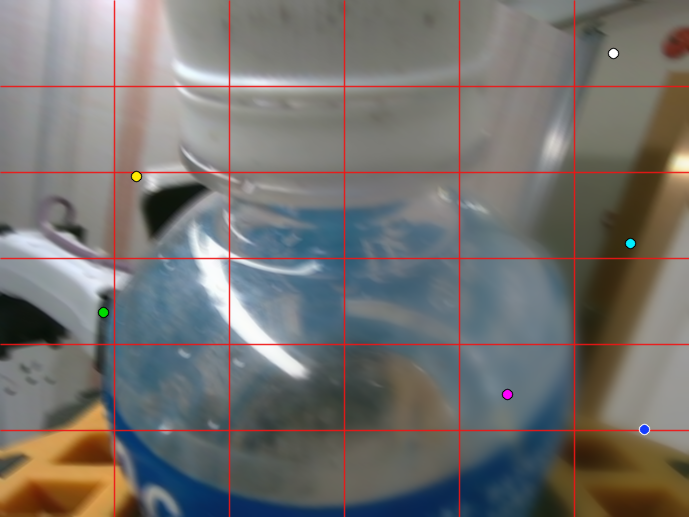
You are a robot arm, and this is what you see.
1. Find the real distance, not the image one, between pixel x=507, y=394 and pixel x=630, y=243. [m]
2.237 m.
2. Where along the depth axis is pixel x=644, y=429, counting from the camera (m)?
0.693 m.
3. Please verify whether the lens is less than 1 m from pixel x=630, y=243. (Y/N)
N.
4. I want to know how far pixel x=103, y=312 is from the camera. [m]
0.289 m.
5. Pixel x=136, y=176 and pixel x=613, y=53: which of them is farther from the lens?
Pixel x=613, y=53.
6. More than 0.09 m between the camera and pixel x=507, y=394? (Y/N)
N.
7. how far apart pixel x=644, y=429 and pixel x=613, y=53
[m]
2.458 m.
